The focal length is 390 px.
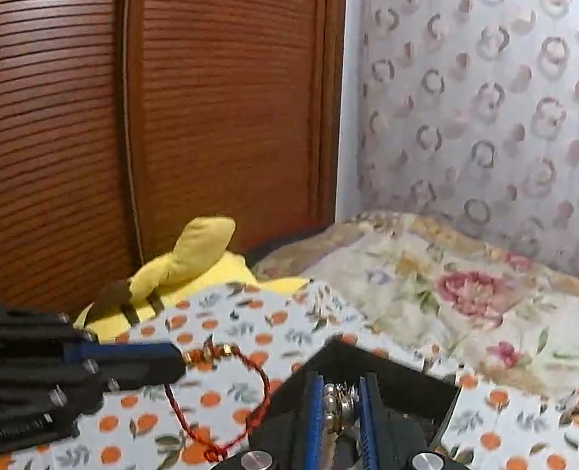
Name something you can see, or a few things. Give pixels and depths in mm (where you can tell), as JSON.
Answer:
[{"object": "wooden wardrobe", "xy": [88, 81], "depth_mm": 765}, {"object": "red bracelet", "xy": [241, 400]}]

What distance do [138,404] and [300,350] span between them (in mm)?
189

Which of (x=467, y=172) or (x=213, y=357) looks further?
(x=467, y=172)

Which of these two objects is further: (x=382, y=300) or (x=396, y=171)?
(x=396, y=171)

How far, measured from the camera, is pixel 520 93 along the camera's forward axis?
5.424 ft

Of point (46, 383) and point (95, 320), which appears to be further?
point (95, 320)

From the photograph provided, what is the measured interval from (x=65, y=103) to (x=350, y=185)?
1.938 meters

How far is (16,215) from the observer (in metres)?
0.706

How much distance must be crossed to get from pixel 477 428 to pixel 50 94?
947 millimetres

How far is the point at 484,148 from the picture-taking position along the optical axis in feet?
6.108

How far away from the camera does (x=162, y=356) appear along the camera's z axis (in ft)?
0.576

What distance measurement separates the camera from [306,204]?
144.5cm

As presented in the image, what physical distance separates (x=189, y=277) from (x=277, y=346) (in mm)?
341

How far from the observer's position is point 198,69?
0.944 m

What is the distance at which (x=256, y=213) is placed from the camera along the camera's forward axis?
4.110ft

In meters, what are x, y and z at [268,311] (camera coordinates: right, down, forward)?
(-0.028, 0.098, 0.503)

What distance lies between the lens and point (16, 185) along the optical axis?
69.3cm

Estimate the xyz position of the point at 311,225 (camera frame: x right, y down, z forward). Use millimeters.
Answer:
(83, -38, 1504)
